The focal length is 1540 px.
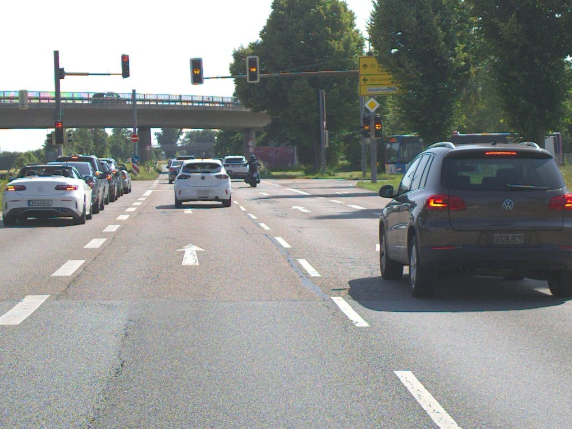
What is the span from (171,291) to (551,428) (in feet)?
30.5

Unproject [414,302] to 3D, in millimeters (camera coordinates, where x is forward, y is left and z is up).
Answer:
(16649, -1380, -937)

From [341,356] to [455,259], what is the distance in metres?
3.51

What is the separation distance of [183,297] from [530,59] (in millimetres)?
30985

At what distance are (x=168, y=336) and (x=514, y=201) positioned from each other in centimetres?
400

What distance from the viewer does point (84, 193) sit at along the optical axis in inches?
1354

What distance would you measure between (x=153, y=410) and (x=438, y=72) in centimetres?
5644

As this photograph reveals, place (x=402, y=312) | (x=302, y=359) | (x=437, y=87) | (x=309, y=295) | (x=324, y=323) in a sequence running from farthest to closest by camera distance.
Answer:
(x=437, y=87), (x=309, y=295), (x=402, y=312), (x=324, y=323), (x=302, y=359)

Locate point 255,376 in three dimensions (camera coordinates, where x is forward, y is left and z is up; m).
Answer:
(10.85, 0.21, -1.13)

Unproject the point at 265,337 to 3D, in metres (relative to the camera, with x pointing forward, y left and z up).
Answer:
(13.33, 0.18, -1.05)

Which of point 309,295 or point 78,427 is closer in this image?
point 78,427

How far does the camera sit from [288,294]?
17.5 metres

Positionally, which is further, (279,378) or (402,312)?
(402,312)

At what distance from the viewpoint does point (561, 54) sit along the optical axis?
4632 cm

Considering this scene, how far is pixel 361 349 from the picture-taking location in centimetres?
1243

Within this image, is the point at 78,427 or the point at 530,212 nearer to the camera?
the point at 78,427

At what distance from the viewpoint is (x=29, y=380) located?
1059cm

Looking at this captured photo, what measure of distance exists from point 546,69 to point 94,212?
58.5 feet

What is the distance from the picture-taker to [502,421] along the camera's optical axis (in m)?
9.19

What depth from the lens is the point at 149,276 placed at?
65.5 feet

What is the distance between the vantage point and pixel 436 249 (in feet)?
52.4

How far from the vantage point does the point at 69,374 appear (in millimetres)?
11026

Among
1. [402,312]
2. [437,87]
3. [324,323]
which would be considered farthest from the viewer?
[437,87]
